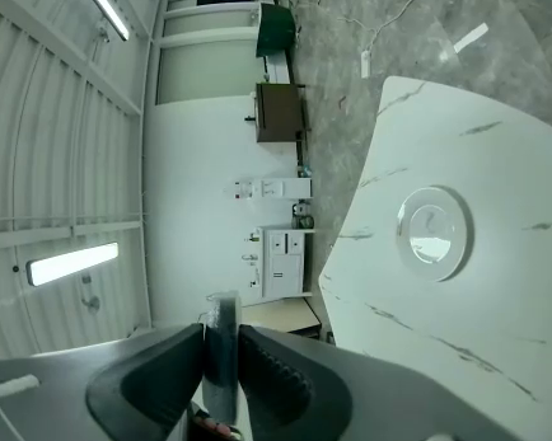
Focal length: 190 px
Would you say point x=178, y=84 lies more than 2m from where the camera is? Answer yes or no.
Yes.
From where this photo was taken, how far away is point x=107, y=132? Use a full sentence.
Measured from the camera, point x=107, y=132 is 2.03m away.
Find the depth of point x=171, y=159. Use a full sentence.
Point x=171, y=159 appears at a camera distance of 2.98m.
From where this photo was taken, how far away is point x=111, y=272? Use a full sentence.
The camera sees point x=111, y=272 at a depth of 2.10m.
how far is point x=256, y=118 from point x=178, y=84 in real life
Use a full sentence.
The estimated distance from point x=256, y=118 to point x=178, y=84 is 1.92m.
